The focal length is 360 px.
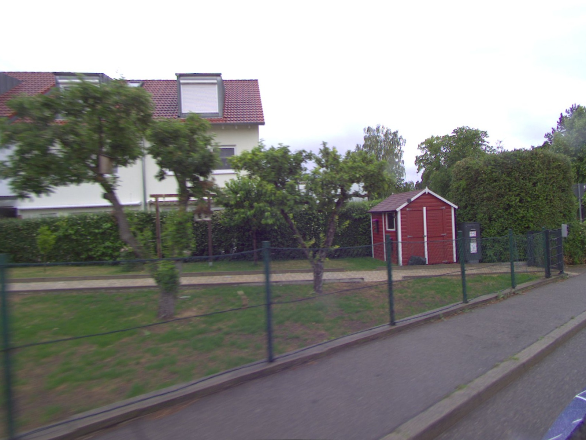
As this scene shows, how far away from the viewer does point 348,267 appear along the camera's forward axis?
10.8m

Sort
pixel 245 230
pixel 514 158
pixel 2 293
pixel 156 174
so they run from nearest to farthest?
pixel 156 174, pixel 2 293, pixel 514 158, pixel 245 230

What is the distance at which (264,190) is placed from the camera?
6865 millimetres

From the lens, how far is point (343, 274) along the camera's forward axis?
9699 mm

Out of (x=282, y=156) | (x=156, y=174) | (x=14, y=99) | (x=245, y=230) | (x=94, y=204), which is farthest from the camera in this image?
(x=94, y=204)

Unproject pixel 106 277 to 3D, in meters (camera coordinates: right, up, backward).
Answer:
(-4.91, -1.45, -9.60)

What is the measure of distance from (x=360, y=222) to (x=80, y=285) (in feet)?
30.4

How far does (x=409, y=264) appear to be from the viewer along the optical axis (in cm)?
1074

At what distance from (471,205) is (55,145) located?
1140 centimetres

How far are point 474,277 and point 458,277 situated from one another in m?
0.41

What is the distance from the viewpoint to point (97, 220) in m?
12.4

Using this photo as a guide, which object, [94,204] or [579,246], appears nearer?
[579,246]

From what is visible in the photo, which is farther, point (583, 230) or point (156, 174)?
point (583, 230)

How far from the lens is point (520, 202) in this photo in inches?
428

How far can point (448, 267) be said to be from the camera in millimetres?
10537

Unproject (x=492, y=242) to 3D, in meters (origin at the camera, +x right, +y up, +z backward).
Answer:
(6.19, -0.66, -11.22)

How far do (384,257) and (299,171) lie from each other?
581 cm

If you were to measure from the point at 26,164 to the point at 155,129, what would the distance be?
67.0 inches

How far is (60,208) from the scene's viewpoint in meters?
15.9

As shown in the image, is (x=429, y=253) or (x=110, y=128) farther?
(x=429, y=253)

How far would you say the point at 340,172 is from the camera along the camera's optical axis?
710 cm

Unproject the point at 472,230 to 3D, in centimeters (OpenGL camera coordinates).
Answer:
(549, -30, -1108)

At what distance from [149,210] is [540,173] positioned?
41.5 ft
